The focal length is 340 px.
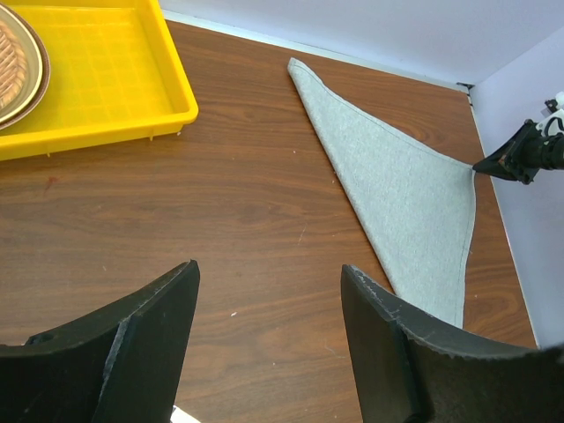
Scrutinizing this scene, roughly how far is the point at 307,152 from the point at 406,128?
0.873 ft

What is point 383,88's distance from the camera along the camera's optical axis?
73.5 centimetres

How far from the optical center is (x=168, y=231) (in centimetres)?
46.3

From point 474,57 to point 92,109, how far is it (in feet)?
2.672

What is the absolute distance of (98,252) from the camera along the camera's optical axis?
42.0 cm

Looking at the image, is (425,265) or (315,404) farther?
(425,265)

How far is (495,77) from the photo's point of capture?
865mm

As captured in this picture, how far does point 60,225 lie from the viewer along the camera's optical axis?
41.1 centimetres

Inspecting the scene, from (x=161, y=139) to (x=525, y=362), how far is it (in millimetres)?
517

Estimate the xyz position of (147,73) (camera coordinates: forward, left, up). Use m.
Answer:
(0.511, 0.210, 0.211)

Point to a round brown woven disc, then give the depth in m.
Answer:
(13,62), 0.403 m

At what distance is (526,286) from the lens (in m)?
0.763

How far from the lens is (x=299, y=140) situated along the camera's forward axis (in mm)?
598

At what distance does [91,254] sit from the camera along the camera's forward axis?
416 mm

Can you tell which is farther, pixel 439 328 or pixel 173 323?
pixel 173 323

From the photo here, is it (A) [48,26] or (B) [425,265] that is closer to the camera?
(A) [48,26]

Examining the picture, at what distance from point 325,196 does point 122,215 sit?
0.315 meters

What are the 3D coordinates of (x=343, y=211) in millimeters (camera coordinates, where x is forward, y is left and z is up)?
(595, -96, 4)
